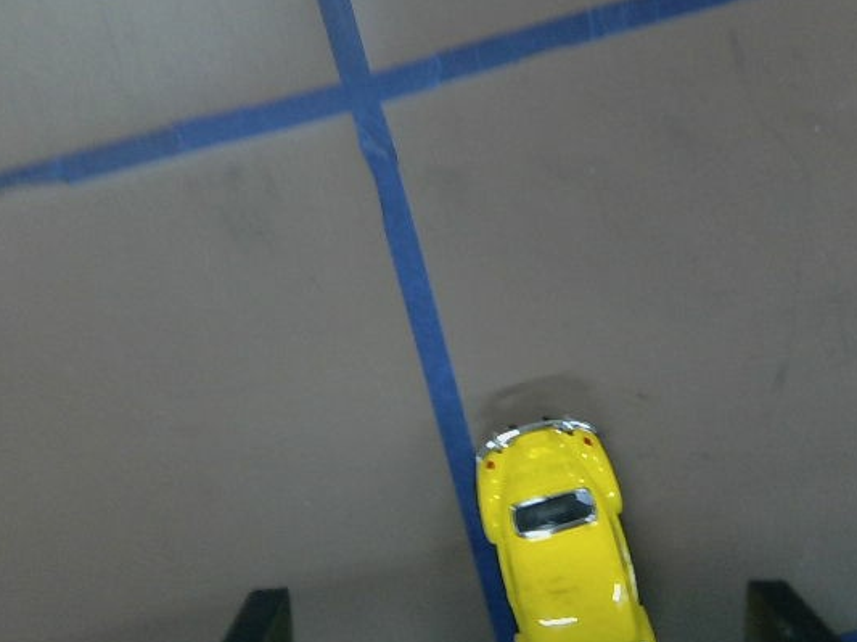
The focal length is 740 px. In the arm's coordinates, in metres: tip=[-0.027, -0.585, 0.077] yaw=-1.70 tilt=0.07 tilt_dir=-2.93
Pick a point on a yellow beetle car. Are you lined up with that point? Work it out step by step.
Yellow beetle car: at (549, 501)
Going straight down, the gripper lands at: (495, 499)
Error right in the picture ≈ 0.015 m
Error up in the picture ≈ 0.000 m
Picture right, in the arm's axes = (cos(yaw), sin(yaw)) = (cos(-1.70), sin(-1.70)) = (-0.129, -0.992)
Picture up, in the arm's axes = (-sin(yaw), cos(yaw)) = (0.992, -0.129)
Move = error right · picture right + error up · picture up = 0.015 · (-0.129, -0.992) + 0.000 · (0.992, -0.129) = (-0.002, -0.015) m
Target = tip + move = (-0.027, -0.585) + (-0.002, -0.015) = (-0.029, -0.600) m
Distance to move = √((-0.002)² + (-0.015)²) = 0.015 m
Lined up (within 0.02 m)? 0.015 < 0.02, so yes
